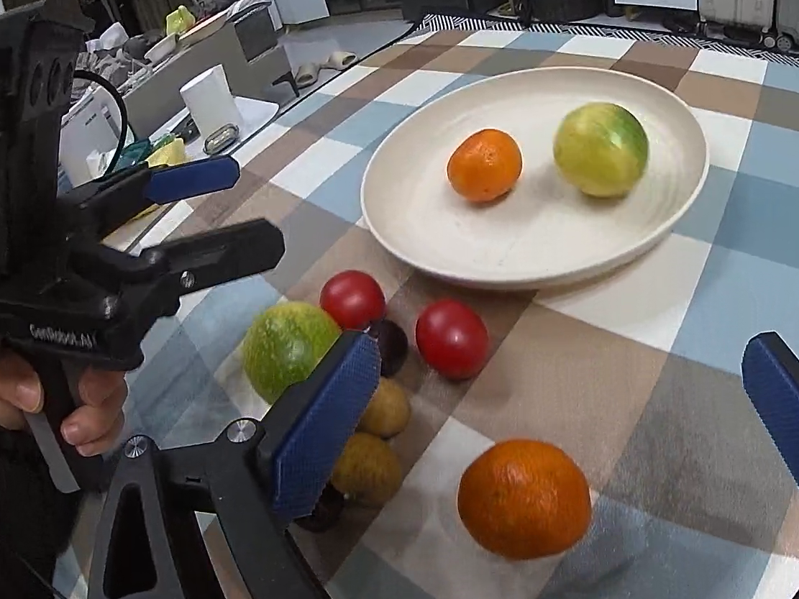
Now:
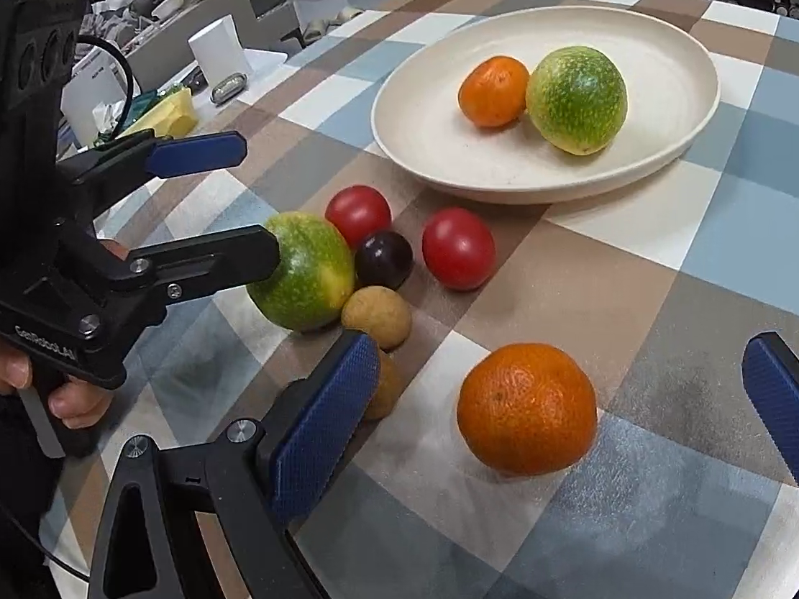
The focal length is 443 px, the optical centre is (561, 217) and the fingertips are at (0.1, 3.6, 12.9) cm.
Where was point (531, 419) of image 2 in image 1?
[528, 515]
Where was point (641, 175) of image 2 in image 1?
[631, 252]
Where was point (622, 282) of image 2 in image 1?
[613, 366]
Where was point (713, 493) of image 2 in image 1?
[705, 564]
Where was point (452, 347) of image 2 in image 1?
[451, 434]
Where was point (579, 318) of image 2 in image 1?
[572, 404]
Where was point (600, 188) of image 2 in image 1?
[590, 271]
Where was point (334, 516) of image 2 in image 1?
[345, 590]
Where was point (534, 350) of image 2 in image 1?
[529, 449]
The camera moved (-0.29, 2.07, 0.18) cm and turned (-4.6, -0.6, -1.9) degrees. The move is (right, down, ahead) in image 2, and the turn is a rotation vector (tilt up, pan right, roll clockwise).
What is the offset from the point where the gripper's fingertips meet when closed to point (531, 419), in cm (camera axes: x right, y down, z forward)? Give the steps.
Match in image 1: (528, 515)
Lens distortion: too large to triangulate
Estimated depth ≈ 10.4 cm
Right of the camera ≈ -0.8 cm
Down from the camera ≈ 5.1 cm
From the fingertips = (right, down, depth) − fingertips = (-0.8, 5.1, 10.4) − (0.1, 3.6, 12.9) = (-0.9, 1.5, -2.5) cm
Would closing now pinch that exact spot? maybe
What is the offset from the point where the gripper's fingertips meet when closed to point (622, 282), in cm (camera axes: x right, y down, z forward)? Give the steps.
Match in image 1: (613, 366)
Lens distortion: too large to triangulate
Estimated depth ≈ 17.1 cm
Right of the camera = (x − centre x) × depth / focal length = (622 − 561) × 17.1 / 443 = 2.4 cm
Down from the camera = (y − centre y) × depth / focal length = (282 − 217) × 17.1 / 443 = 2.5 cm
From the fingertips = (right, down, depth) − fingertips = (2.4, 2.5, 17.1) − (0.1, 3.6, 12.9) = (2.3, -1.1, 4.2) cm
Would closing now pinch that exact spot? no
